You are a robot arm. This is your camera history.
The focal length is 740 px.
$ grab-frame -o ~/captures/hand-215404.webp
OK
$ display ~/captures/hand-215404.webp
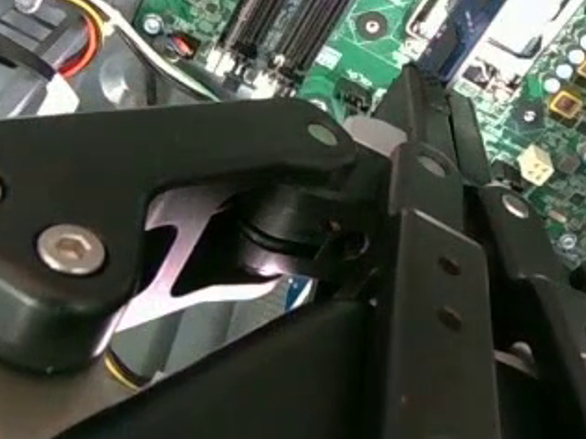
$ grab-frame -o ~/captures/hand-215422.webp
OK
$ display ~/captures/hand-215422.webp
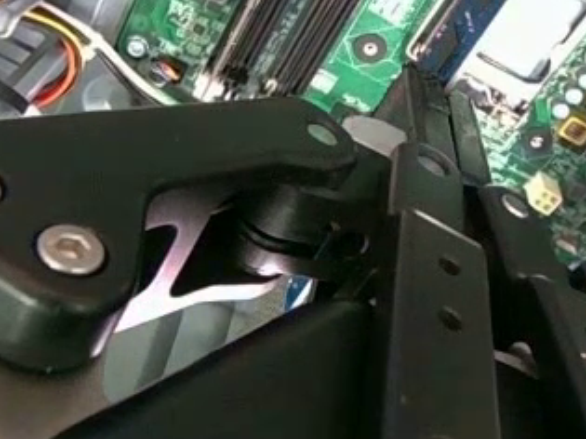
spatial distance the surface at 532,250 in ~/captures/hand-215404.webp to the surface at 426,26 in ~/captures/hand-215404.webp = 0.178 metres.
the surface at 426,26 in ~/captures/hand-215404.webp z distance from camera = 0.273 metres.
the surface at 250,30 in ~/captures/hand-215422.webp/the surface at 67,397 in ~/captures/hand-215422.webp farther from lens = The surface at 250,30 in ~/captures/hand-215422.webp.
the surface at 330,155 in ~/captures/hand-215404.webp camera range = 0.110 metres.
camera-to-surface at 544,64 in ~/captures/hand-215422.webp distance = 0.252 metres.
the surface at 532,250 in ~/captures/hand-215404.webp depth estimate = 0.114 metres.
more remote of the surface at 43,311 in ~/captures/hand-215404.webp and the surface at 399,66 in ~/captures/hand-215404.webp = The surface at 399,66 in ~/captures/hand-215404.webp.
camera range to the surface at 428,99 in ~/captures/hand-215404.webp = 0.151 metres.
